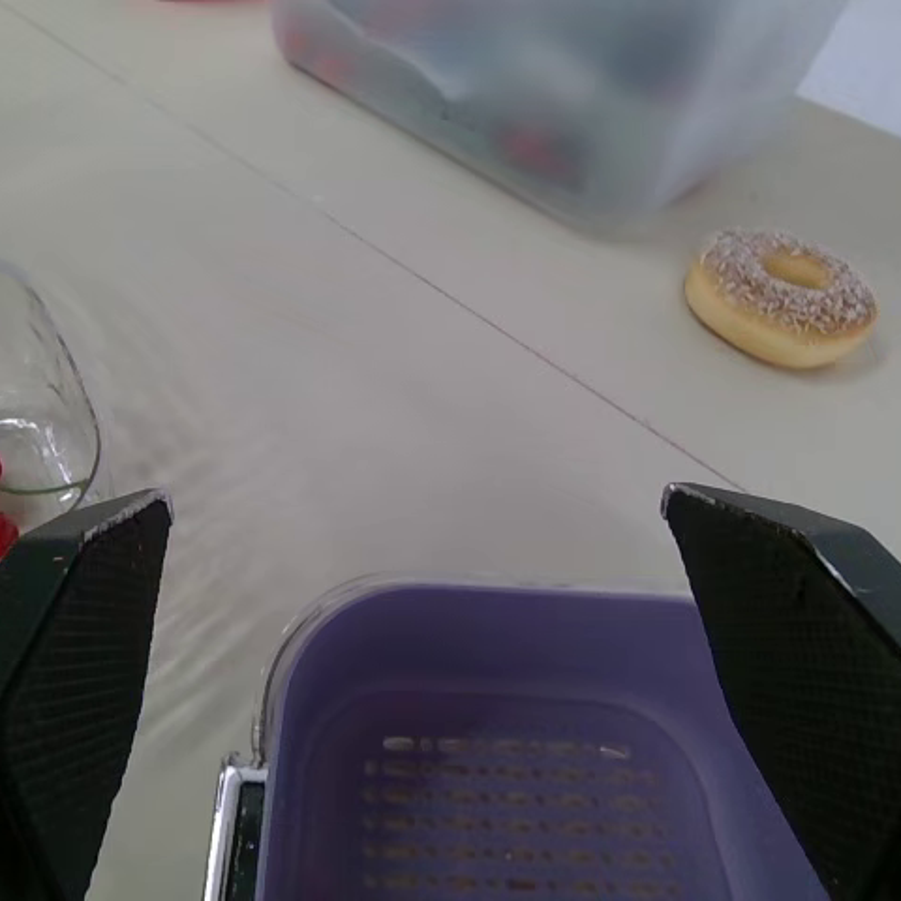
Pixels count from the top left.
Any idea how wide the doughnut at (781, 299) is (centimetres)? Close to 9.1 centimetres.
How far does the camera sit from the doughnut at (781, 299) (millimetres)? About 358 millimetres from the camera.
